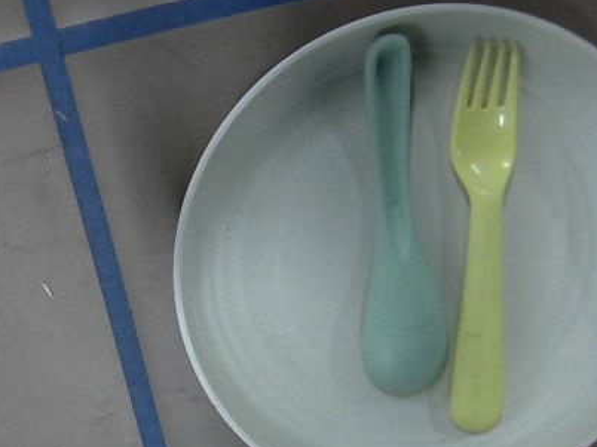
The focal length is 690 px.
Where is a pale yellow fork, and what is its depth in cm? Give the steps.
Position in the image: (486, 103)
Edges: (470, 431), (488, 42)
Span in pixels = sqrt((488 - 470)**2 + (431 - 42)**2) = 389 px
Physical span ~ 15.7 cm
Distance = focal length * physical span / span in pixels = 690 * 15.7 / 389 = 27.8 cm
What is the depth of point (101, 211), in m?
0.288
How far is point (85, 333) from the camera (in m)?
0.304
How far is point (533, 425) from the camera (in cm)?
30.8
